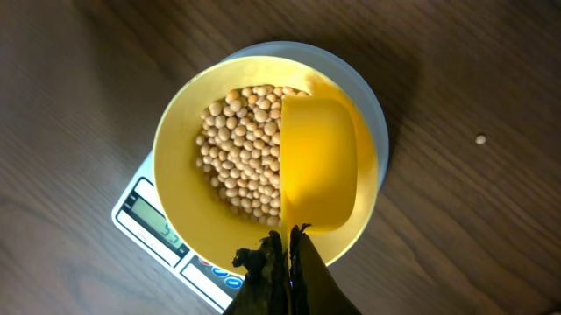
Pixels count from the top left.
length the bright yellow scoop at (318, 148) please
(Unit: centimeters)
5.6 centimeters
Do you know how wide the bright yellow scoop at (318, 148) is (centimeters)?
3.1 centimeters
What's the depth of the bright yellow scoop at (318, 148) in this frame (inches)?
4.4 inches
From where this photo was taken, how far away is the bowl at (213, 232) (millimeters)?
174 millimeters
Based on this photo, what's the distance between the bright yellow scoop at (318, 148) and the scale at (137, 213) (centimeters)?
18.9 centimeters
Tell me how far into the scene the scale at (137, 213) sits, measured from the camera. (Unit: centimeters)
23.6 centimeters
